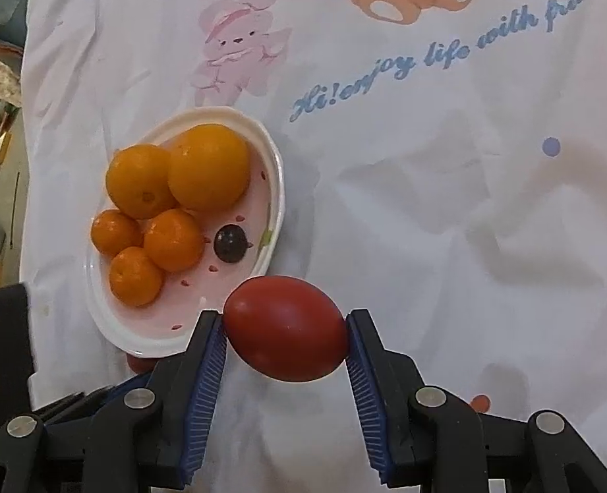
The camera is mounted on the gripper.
Give me the range from the camera to the point at [374, 68]. In m, please.

0.25 meters

From this vantage point, how far off is the point at [542, 400] in m?

0.15 meters

Hey, which is nearer the camera, the point at [45, 254] or the point at [319, 302]?

the point at [319, 302]

